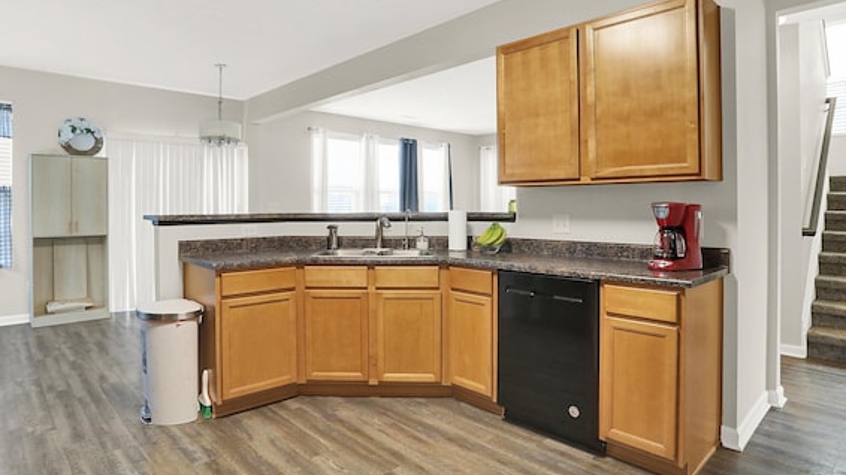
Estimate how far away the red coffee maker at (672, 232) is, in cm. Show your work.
Endpoints: (675, 201), (675, 271)
True size ~ 32.6 cm
Size in the image = 271 - 201 = 70 px
Focal length ~ 520 px
Distance = focal length * true size / size in the image = 520 * 32.6 / 70 = 242.2 cm
